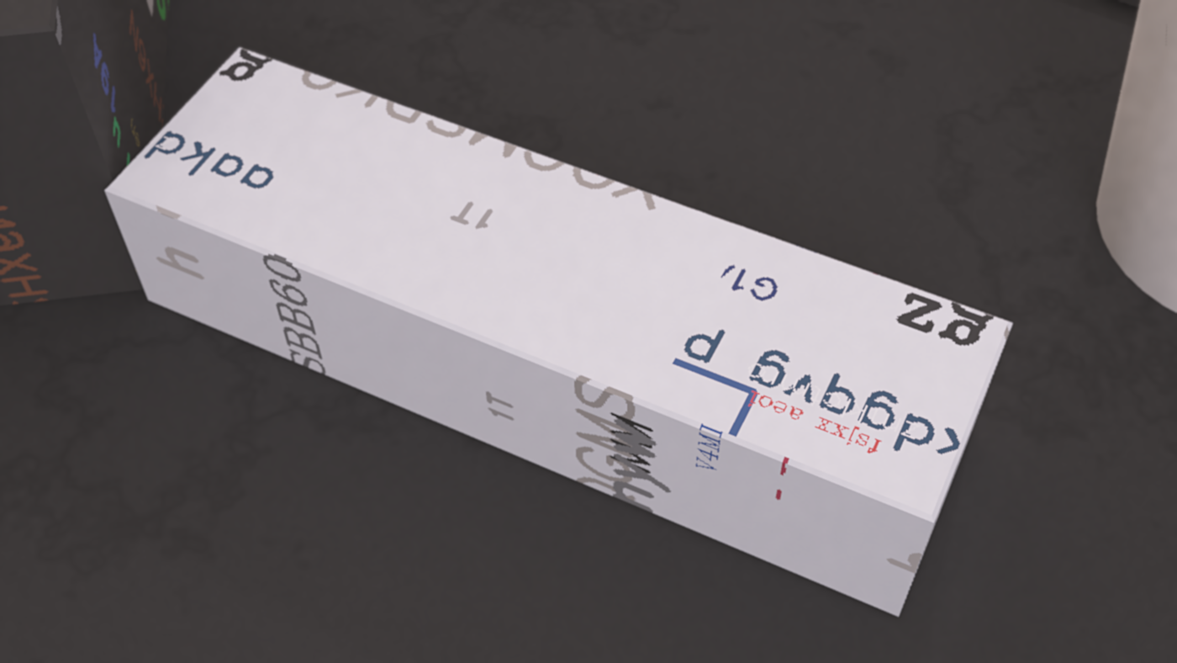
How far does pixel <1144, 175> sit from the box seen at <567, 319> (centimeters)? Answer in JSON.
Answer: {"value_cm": 12.9}
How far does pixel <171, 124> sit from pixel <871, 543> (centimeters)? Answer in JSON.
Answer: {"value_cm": 16.7}
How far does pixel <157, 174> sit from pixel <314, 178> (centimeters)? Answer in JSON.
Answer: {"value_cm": 3.2}
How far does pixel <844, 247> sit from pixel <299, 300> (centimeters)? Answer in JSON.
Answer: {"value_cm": 12.5}
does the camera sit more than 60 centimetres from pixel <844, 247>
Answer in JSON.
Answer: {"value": false}
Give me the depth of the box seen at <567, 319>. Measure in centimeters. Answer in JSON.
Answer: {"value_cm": 27.1}
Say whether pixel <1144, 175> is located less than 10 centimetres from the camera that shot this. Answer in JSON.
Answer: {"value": false}
